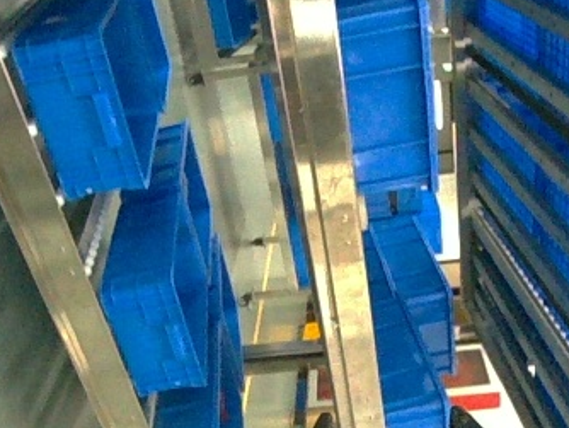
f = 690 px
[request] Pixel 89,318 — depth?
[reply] ~140 centimeters
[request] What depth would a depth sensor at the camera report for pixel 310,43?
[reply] ~109 centimeters
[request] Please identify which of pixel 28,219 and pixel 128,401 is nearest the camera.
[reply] pixel 28,219
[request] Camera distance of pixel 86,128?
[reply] ~130 centimeters
